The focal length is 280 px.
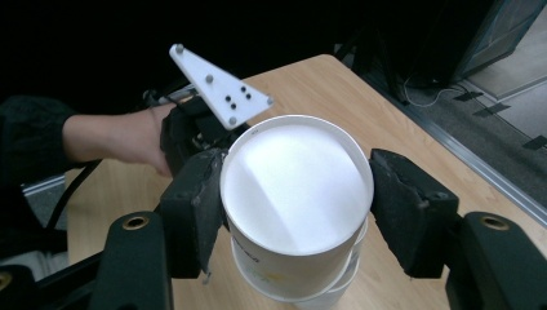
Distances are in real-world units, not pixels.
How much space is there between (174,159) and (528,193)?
4.975 feet

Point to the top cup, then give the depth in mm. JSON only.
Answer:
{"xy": [297, 187], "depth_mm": 92}

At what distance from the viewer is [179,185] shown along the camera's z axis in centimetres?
7.4

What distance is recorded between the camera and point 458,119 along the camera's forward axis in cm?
147.1

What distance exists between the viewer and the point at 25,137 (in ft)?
0.95

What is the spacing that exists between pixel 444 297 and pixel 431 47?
154.5 centimetres

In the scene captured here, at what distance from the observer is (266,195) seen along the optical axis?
0.298 ft

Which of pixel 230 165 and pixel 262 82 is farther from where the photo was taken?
pixel 262 82

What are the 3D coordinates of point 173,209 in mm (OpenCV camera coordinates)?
(-24, 13, 68)

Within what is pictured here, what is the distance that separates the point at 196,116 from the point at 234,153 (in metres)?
0.15

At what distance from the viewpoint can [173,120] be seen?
24.2 cm

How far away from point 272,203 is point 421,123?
5.195 feet

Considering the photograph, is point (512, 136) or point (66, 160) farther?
point (512, 136)

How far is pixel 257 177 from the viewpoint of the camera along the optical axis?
94mm

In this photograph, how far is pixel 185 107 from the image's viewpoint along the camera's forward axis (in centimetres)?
23.8

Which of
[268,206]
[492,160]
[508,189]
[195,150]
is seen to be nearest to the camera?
[268,206]

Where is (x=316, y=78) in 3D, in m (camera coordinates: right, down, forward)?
(0.097, -0.168, 0.618)

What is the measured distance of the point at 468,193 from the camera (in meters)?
0.42
